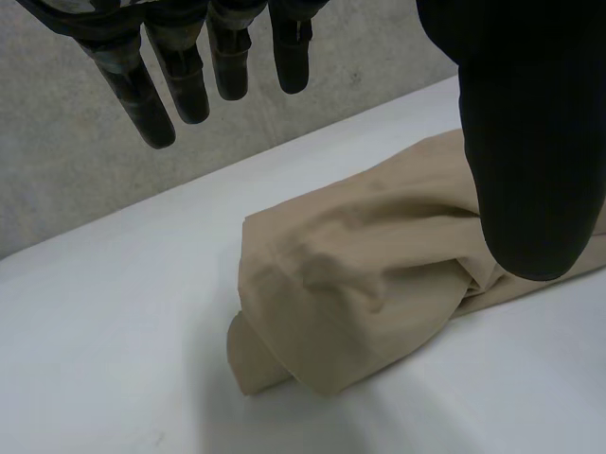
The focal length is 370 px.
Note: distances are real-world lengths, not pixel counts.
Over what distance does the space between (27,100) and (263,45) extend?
0.408 meters

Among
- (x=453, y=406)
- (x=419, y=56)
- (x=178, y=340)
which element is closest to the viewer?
(x=453, y=406)

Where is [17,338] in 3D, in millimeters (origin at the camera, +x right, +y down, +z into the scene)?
(-289, 109, 372)

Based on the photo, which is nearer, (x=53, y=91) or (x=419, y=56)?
(x=53, y=91)

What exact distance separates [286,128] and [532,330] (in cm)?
62.7

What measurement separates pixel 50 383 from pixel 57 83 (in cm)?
51.9

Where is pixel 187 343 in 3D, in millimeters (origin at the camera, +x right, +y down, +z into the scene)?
(-88, 87, 282)

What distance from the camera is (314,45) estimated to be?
2.385 feet

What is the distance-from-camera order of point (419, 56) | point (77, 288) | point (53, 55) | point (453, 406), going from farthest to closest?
point (419, 56) > point (53, 55) > point (77, 288) > point (453, 406)

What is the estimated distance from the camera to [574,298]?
235 millimetres

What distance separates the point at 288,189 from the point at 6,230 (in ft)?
1.714

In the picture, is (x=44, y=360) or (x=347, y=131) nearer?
(x=44, y=360)

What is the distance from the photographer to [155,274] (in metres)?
0.401

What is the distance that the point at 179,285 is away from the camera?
36.6cm

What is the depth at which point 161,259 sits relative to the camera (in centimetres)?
43.2

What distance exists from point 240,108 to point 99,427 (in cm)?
60.3

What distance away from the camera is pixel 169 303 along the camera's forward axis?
13.43 inches

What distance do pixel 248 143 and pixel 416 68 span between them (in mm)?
412

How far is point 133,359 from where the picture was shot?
285 mm

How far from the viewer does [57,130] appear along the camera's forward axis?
62.3 cm

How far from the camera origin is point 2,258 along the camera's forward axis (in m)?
0.655

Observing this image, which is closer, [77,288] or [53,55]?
[77,288]

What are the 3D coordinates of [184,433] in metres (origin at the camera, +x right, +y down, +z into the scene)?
(-0.069, 0.118, 0.214)
